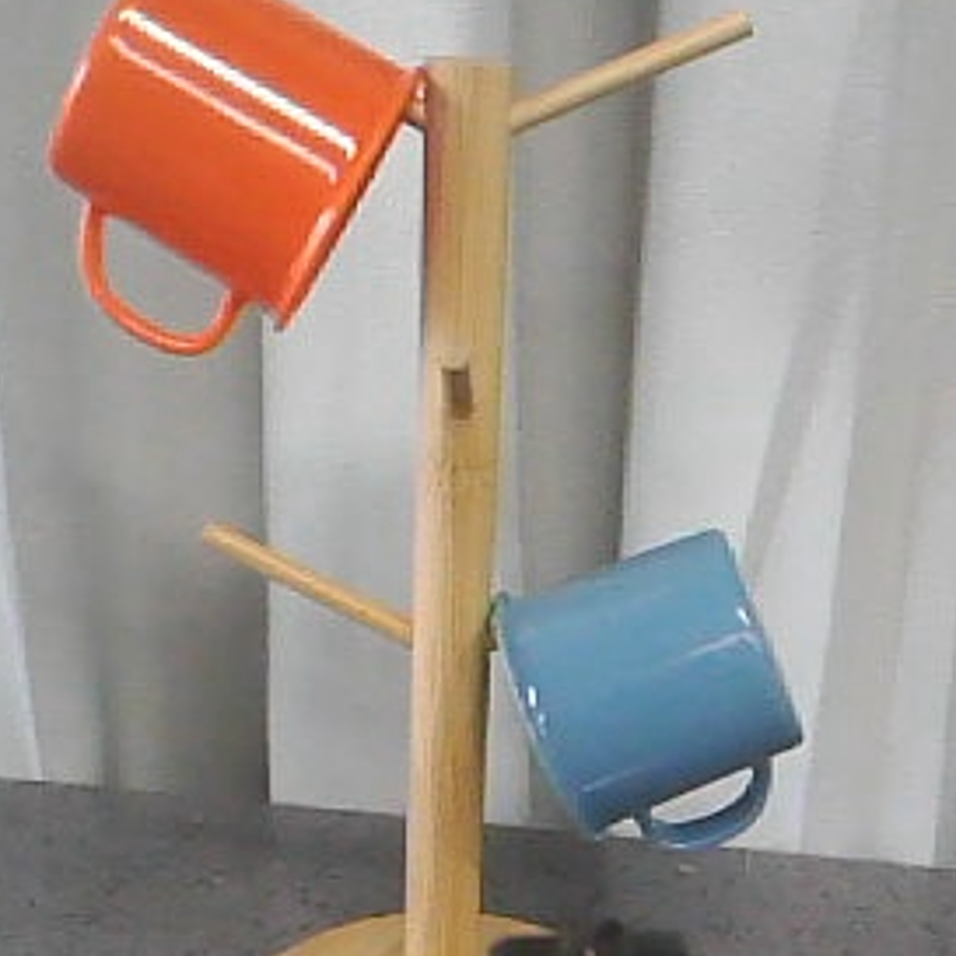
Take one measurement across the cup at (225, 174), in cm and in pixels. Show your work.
True size ≈ 7.1 cm
Opposite edges: (72, 90), (338, 237)
Apparent size = √((338 - 72)² + (237 - 90)²) = 304 px
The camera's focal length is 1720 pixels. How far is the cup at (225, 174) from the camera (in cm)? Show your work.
Depth = focal length × true size / apparent size = 1720 × 7.1 / 304 = 40.2 cm
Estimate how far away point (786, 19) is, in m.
0.55
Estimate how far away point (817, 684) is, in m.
0.63
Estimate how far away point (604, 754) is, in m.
0.45
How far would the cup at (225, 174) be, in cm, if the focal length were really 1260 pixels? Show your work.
Depth = focal length × true size / apparent size = 1260 × 7.1 / 304 = 29.4 cm
